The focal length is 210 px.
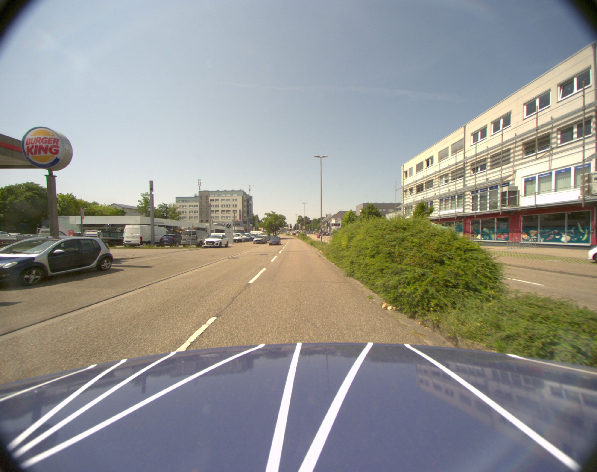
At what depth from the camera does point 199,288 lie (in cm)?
703

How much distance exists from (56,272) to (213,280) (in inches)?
198

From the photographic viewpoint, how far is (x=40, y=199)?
56802 millimetres

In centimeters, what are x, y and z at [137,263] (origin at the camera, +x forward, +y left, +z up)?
(1193, 923, -143)

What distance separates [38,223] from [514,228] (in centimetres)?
10002

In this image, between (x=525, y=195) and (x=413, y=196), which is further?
(x=413, y=196)

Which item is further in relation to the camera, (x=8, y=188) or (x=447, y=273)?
(x=8, y=188)

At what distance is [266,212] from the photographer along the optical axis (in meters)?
75.7

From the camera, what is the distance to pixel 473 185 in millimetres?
22873

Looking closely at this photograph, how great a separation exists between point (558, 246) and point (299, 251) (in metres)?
20.4

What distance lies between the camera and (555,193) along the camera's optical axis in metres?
16.2

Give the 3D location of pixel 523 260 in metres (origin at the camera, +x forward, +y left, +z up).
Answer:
(12.51, -13.34, -1.32)

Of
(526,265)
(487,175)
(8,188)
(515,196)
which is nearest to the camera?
(526,265)

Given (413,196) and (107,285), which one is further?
(413,196)

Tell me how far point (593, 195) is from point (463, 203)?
1185 centimetres

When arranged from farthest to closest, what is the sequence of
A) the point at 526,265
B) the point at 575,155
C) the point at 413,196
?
the point at 413,196
the point at 575,155
the point at 526,265

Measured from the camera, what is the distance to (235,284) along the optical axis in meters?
7.42

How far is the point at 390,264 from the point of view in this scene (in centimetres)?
458

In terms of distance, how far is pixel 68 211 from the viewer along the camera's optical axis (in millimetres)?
65241

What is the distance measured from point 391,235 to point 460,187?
89.4 feet

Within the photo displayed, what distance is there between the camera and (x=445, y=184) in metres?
28.0

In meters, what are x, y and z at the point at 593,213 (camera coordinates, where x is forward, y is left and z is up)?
(14.04, -19.67, 1.69)

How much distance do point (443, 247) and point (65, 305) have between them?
9.16 meters
